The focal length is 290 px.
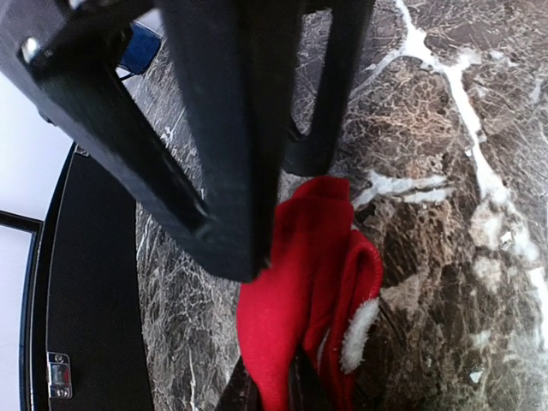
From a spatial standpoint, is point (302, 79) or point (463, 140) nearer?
point (463, 140)

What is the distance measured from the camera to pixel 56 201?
364mm

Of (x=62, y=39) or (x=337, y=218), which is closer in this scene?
(x=62, y=39)

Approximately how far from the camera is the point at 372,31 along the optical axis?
0.404ft

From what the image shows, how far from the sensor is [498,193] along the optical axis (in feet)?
0.234

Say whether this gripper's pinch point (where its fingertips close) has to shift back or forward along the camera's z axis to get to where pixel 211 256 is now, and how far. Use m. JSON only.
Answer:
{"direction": "back", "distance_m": 0.031}

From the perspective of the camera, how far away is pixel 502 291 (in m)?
0.064

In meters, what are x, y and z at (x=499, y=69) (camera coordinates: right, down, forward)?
(0.085, -0.050, 0.076)

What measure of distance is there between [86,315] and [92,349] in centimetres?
2.6

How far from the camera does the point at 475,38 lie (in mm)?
84

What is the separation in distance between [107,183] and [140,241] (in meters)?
0.073

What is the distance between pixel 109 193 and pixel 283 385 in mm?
251

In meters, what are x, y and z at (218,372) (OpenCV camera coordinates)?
(-0.025, 0.085, 0.134)

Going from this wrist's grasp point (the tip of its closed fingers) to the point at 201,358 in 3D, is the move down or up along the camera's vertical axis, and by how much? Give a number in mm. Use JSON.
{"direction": "down", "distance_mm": 30}

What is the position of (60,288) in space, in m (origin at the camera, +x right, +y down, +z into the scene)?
(-0.150, 0.060, 0.171)

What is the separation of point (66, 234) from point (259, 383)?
20.7 cm

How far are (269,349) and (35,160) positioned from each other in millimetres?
608

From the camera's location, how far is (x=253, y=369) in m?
0.074

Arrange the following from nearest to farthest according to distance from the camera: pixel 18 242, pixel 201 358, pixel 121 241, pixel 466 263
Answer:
pixel 466 263
pixel 201 358
pixel 121 241
pixel 18 242

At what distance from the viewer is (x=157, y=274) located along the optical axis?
205 mm

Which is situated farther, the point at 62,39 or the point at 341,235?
the point at 341,235

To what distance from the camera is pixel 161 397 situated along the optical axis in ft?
0.537

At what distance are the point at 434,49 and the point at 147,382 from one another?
0.856 feet

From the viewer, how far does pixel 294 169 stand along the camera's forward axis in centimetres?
11.1

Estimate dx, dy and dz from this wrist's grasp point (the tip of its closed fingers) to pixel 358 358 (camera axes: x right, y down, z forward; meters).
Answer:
(0.025, -0.008, -0.014)

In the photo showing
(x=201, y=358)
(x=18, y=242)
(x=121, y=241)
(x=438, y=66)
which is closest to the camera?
(x=438, y=66)

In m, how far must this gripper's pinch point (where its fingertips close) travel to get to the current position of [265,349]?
0.023
